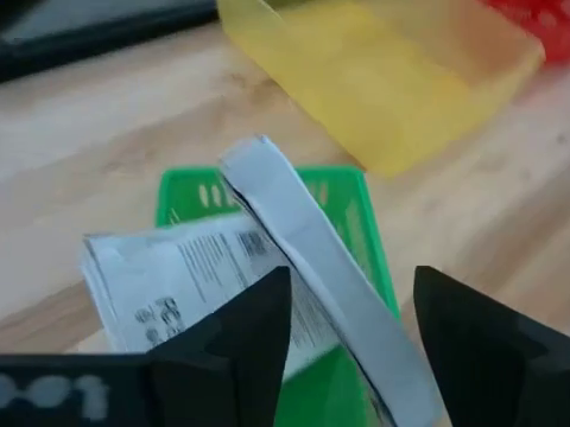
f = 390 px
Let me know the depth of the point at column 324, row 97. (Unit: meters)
0.302 metres

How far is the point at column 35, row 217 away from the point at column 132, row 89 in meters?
0.131 metres

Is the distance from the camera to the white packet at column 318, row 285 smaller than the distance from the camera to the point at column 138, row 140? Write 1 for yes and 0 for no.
1

